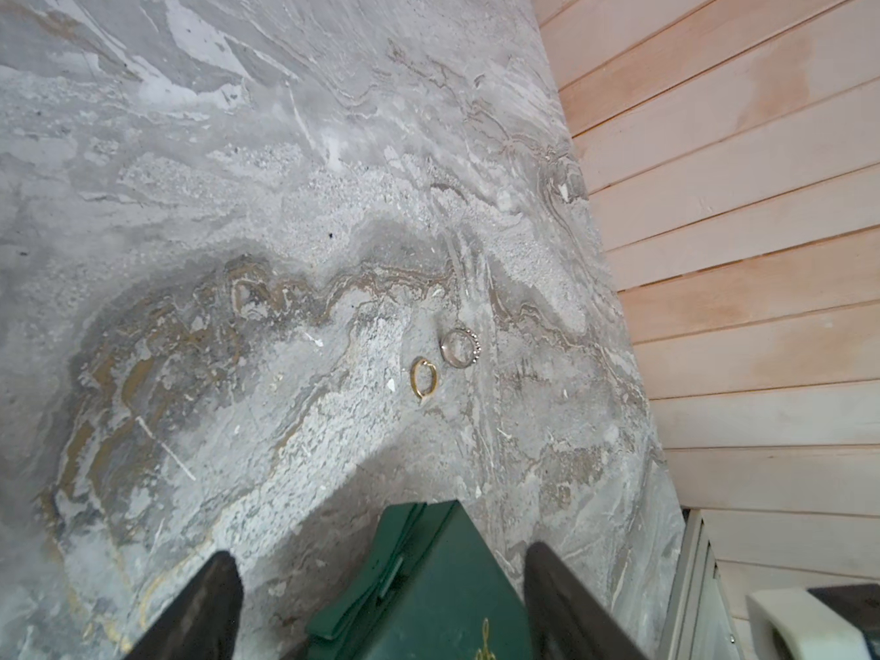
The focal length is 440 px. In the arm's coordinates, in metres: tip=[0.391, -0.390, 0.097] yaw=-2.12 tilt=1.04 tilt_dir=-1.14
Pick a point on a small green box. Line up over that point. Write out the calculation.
Small green box: pixel (418, 620)
Going straight down, the gripper lands at: (222, 535)
Gap right in the image ≈ 0.058 m
Gap up in the image ≈ -0.027 m
Image right, in the arm's axes = (cos(yaw), sin(yaw)) = (cos(-2.12), sin(-2.12)) = (-0.522, -0.853)
Image up, in the arm's axes = (-sin(yaw), cos(yaw)) = (0.853, -0.522)
Move = gap right × image right + gap up × image up = 0.058 × (-0.522, -0.853) + (-0.027) × (0.853, -0.522) = (-0.053, -0.035) m
New position = tip + move = (0.391, -0.390) + (-0.053, -0.035) = (0.338, -0.425) m
Length of the move = √((-0.053)² + (-0.035)²) = 0.064 m
Lined up to begin with (within 0.02 m)? 0.064 ≥ 0.02, so no
